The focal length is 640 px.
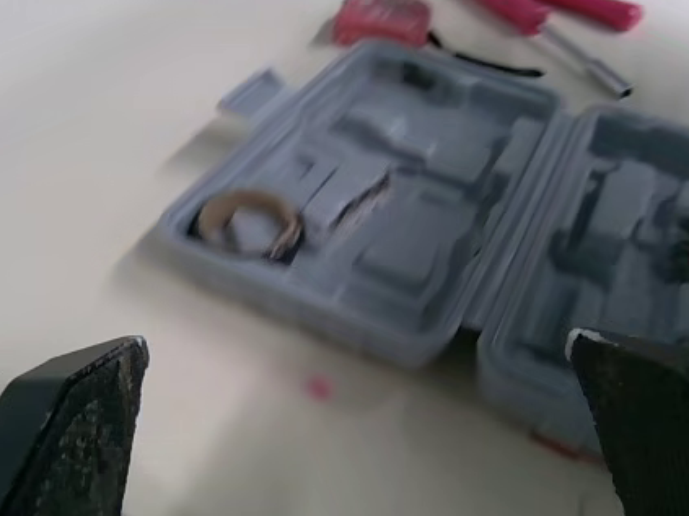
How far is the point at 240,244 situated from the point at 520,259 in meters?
0.10

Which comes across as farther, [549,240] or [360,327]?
[549,240]

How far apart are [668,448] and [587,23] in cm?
43.6

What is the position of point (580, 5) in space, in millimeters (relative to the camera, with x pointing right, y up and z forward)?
(159, 169, 446)

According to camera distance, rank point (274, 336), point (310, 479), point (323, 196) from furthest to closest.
point (323, 196)
point (274, 336)
point (310, 479)

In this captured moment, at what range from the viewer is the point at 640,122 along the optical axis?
1.029 feet

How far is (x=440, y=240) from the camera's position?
0.26m

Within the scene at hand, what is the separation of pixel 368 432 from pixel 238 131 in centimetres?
17.5

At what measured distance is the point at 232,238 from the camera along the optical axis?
0.787 feet

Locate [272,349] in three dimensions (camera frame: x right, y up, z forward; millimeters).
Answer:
(-24, -32, 221)

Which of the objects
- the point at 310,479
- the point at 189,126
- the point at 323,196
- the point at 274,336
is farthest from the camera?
the point at 189,126

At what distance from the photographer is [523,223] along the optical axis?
0.26 m

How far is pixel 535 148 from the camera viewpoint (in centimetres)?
30.1

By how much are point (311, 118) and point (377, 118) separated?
3.3 centimetres

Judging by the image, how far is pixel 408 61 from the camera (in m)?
0.36

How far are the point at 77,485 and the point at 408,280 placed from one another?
185 mm

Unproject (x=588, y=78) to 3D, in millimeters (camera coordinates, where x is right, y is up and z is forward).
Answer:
(148, 108, 401)

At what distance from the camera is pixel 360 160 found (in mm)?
300

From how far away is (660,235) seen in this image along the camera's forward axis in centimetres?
27.5

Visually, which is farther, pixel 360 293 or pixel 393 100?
pixel 393 100

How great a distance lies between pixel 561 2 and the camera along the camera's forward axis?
17.78 inches

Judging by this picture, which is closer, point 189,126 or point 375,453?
point 375,453
